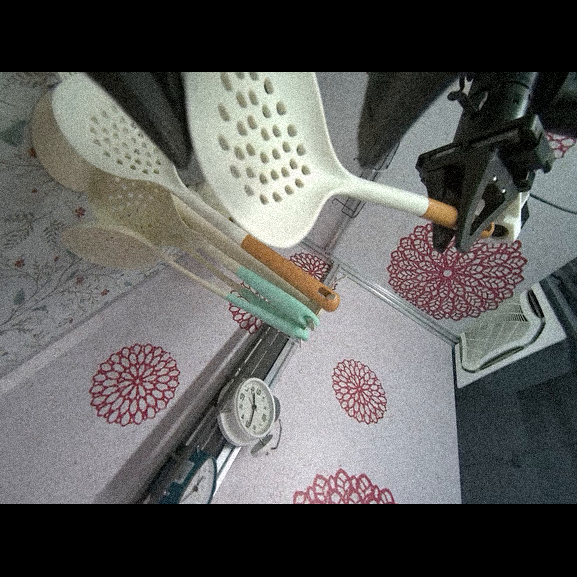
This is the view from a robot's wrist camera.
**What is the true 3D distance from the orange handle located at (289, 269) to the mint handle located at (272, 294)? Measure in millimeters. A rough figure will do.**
35 mm

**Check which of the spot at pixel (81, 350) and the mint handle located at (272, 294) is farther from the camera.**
the spot at pixel (81, 350)

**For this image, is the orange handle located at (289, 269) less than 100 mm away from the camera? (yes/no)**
no

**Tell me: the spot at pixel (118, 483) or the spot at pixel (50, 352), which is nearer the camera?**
the spot at pixel (118, 483)

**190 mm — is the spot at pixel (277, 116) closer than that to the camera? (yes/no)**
yes

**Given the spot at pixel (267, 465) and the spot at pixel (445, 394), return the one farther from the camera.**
the spot at pixel (445, 394)

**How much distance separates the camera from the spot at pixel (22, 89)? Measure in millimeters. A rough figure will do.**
259 mm

